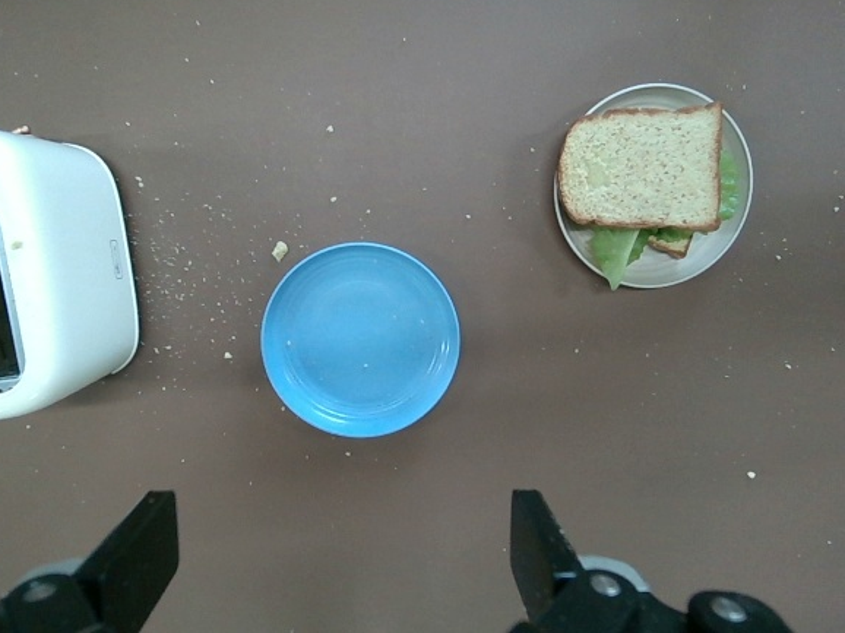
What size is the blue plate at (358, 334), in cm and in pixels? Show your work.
Physical span ≈ 19.8 cm
Edges: (262, 339), (459, 339)
Span in the image = 459 - 262 = 197 px
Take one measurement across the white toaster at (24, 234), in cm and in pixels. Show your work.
Physical span ≈ 21.4 cm
Edges: (24, 135), (24, 412)
Span in the image = 412 - 135 = 277 px
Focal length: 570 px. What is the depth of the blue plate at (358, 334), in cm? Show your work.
Depth = focal length × physical span / span in the image = 570 × 19.8 / 197 = 57.3 cm
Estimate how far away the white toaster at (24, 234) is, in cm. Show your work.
Depth = focal length × physical span / span in the image = 570 × 21.4 / 277 = 44.0 cm
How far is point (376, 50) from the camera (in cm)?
55.6
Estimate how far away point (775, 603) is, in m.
0.636
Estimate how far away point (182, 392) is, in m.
0.594
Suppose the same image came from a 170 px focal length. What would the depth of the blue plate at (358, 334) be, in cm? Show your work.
Depth = focal length × physical span / span in the image = 170 × 19.8 / 197 = 17.1 cm
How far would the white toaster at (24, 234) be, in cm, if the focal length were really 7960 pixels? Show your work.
Depth = focal length × physical span / span in the image = 7960 × 21.4 / 277 = 615.0 cm
